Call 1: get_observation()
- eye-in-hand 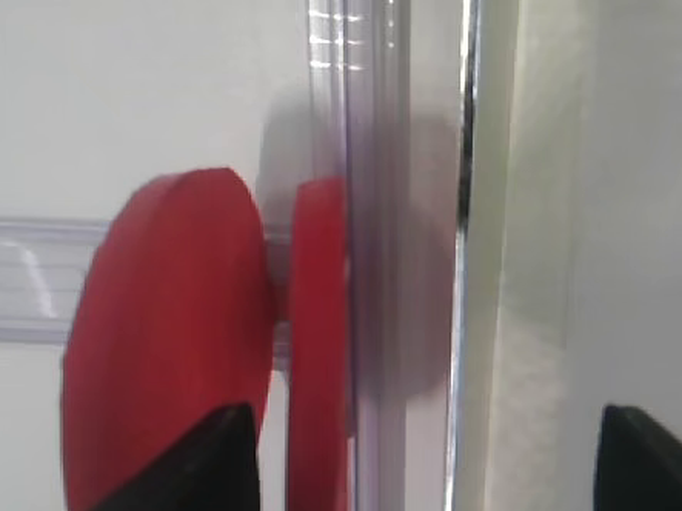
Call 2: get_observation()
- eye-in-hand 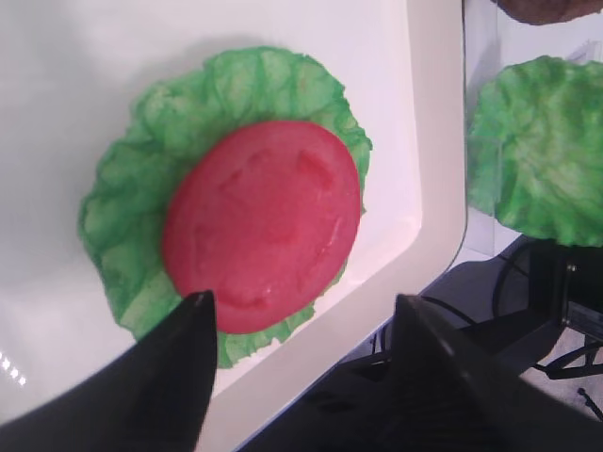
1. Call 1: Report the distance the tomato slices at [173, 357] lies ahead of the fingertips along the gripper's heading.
0.8 centimetres
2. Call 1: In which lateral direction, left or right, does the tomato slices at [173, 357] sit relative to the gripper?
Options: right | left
left
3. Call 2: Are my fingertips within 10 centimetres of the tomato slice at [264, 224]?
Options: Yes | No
Yes
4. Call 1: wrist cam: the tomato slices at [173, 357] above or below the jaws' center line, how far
1.0 centimetres up
